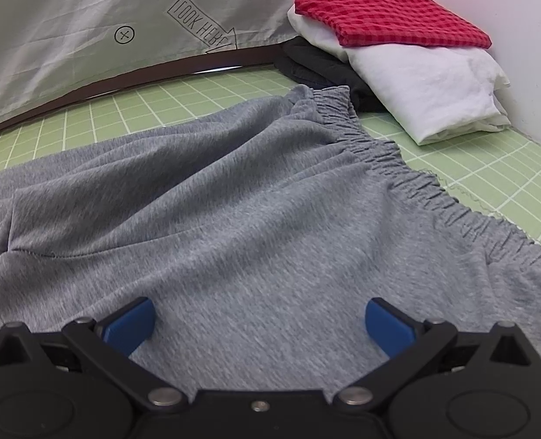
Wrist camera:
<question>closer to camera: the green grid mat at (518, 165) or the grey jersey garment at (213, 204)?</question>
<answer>the grey jersey garment</answer>
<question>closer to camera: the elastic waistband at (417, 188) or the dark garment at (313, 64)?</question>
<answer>the elastic waistband</answer>
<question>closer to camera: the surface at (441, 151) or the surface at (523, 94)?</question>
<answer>the surface at (441, 151)</answer>
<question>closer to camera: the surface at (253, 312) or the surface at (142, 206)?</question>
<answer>the surface at (253, 312)</answer>
